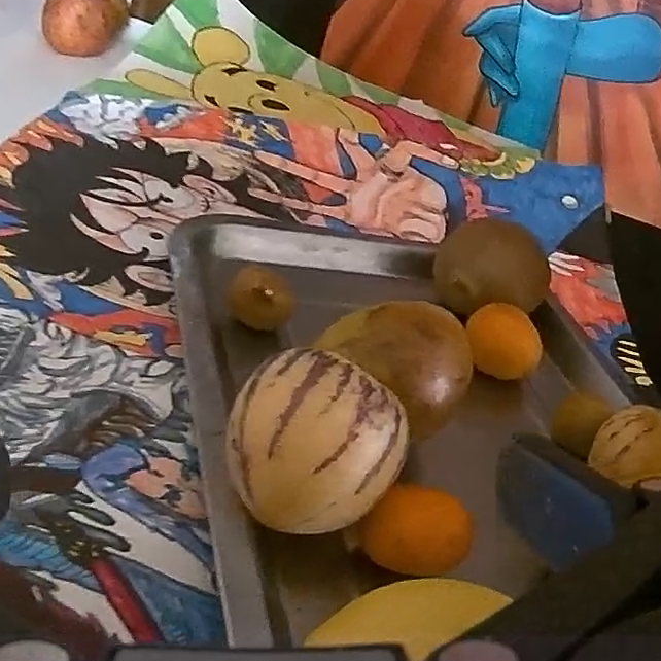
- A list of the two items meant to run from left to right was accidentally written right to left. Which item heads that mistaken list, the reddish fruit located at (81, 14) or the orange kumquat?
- the orange kumquat
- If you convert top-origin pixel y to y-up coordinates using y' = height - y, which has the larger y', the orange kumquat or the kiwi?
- the kiwi
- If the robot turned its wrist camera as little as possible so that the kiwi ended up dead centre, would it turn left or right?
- right
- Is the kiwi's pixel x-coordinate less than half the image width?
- no
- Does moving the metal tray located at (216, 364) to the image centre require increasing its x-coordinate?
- yes
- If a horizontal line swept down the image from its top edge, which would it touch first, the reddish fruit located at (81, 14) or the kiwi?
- the reddish fruit
